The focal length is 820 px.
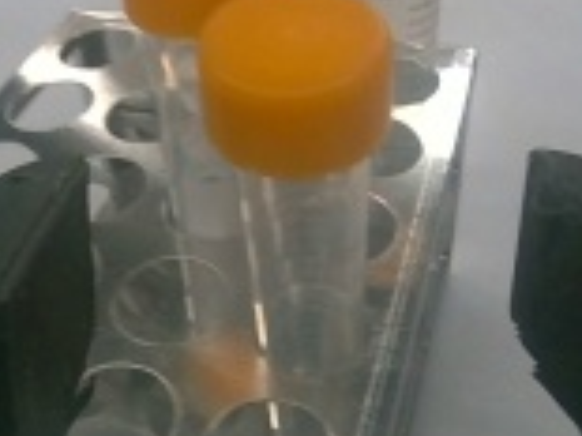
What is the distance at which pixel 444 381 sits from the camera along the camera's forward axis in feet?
0.69

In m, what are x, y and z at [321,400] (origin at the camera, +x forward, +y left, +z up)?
(0.119, -0.004, -0.026)

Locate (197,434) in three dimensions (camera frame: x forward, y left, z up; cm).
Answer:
(11.5, 1.3, -3.1)

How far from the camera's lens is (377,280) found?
5.35 inches

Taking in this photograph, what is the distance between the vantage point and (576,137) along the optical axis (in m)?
0.28

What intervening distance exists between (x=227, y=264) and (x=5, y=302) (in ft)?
0.22

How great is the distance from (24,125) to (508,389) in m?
0.13

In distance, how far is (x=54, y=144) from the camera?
164mm

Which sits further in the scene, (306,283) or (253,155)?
(306,283)

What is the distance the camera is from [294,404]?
4.66 inches

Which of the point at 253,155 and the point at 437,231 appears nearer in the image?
the point at 253,155

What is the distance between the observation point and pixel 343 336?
0.12 meters

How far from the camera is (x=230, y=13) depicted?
89 mm

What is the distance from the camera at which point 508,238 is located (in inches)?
9.61

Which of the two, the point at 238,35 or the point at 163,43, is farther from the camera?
the point at 163,43

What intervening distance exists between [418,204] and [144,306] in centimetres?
5.3

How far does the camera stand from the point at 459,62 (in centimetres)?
18.0

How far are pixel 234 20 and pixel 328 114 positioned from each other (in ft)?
0.05

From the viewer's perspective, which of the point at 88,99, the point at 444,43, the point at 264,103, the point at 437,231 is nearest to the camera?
the point at 264,103

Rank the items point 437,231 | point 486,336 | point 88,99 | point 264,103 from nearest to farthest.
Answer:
point 264,103, point 437,231, point 88,99, point 486,336

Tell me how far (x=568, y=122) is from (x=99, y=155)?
18.1 cm

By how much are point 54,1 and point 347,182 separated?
300 millimetres

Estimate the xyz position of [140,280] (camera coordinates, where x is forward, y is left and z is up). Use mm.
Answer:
(136, 25, -10)
